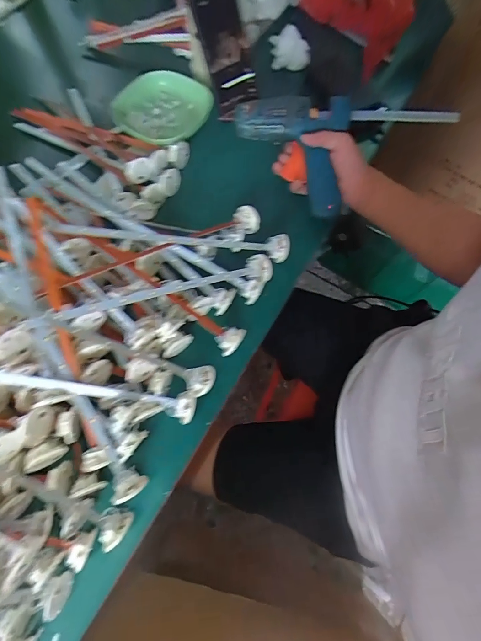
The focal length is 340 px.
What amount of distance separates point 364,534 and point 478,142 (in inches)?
30.42

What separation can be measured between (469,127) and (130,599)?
100.5 centimetres

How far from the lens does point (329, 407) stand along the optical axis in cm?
63.7

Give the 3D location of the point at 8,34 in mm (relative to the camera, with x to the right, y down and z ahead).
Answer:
(-462, -568, 674)

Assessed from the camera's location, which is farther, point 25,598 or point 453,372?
point 25,598

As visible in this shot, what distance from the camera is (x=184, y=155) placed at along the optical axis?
52.8cm

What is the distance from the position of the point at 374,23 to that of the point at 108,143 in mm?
529

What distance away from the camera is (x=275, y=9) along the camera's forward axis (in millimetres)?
669

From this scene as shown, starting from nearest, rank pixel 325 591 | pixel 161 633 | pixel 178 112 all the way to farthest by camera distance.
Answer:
pixel 161 633, pixel 178 112, pixel 325 591

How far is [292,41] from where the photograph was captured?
616mm

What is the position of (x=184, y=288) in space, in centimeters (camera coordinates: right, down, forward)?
(-6.9, -4.0, 41.6)

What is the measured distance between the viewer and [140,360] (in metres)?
0.378

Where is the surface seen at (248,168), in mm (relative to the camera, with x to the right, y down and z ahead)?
(13, -234, 521)

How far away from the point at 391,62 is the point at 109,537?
0.885 meters

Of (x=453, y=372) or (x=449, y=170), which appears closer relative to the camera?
(x=453, y=372)

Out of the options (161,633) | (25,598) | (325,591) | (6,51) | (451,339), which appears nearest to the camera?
(451,339)

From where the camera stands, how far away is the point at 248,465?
0.618 meters

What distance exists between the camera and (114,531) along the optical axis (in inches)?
13.82

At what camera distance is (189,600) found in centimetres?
49.3

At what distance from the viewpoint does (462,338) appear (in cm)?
27.3

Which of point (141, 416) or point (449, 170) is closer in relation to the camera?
point (141, 416)

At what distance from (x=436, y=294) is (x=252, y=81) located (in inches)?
33.78

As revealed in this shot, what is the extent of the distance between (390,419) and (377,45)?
2.223ft
